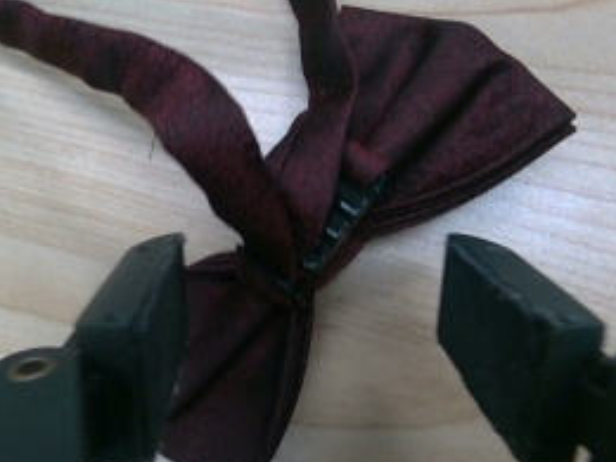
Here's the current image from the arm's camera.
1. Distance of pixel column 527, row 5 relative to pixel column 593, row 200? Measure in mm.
50 millimetres.
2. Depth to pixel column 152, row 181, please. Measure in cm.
13.4 centimetres.
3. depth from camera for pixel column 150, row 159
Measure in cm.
13.4 centimetres.
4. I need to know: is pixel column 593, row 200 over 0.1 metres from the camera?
Yes.
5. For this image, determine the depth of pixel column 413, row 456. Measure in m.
0.126 metres.
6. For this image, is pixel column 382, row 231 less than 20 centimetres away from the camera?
Yes.
